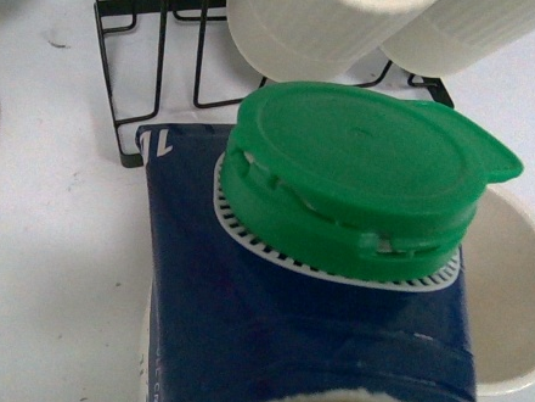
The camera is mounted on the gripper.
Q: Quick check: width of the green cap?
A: Approximately 48mm
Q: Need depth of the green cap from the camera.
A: Approximately 88mm
